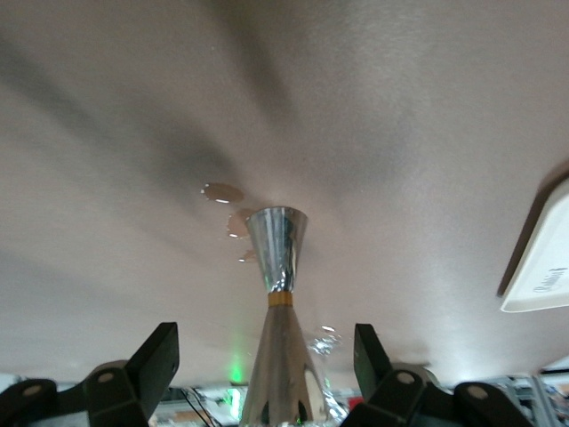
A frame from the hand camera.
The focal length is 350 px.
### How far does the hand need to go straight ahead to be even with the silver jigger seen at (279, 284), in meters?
0.042 meters

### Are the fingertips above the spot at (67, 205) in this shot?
no

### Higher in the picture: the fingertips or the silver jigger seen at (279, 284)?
the silver jigger seen at (279, 284)

